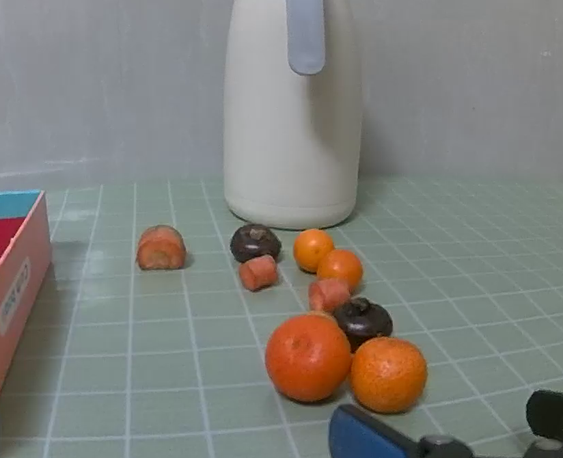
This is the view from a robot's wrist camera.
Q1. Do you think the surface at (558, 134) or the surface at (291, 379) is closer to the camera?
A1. the surface at (291, 379)

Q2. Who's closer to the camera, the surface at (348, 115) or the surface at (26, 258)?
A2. the surface at (26, 258)

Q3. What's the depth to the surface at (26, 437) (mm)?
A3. roughly 193 mm

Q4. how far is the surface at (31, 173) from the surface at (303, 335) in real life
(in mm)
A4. roughly 471 mm

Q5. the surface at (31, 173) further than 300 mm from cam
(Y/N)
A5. Y

